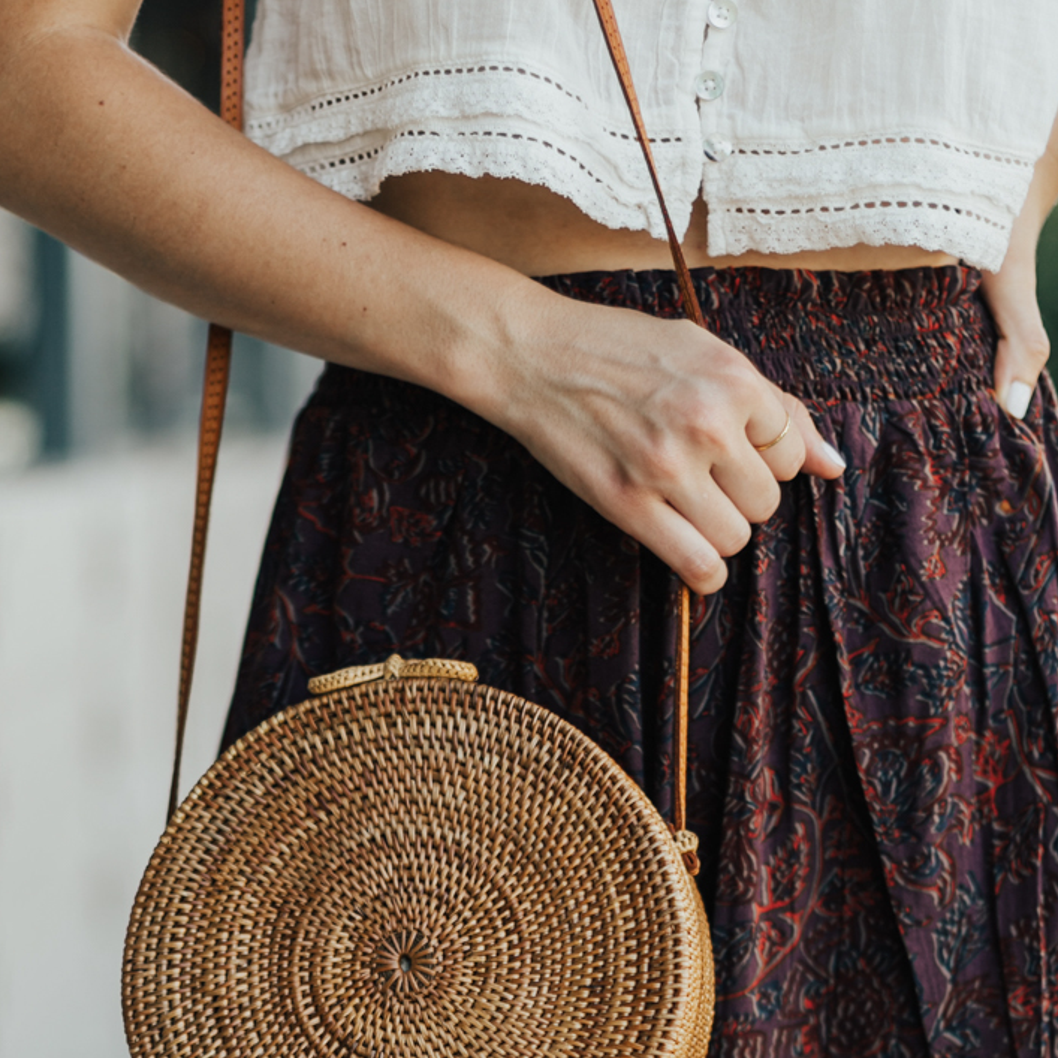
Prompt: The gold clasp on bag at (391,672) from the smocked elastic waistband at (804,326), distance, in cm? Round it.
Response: 21 cm

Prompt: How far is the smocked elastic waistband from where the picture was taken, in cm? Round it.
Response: 115 cm

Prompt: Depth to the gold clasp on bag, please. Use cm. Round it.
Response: 111 cm

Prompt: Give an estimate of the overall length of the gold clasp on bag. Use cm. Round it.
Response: 6 cm

